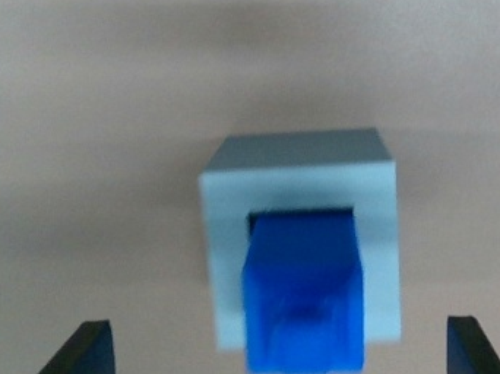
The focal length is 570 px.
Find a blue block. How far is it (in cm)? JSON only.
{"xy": [303, 272], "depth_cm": 21.2}
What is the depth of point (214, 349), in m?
0.363
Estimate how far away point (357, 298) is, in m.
0.212
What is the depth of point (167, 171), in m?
0.342
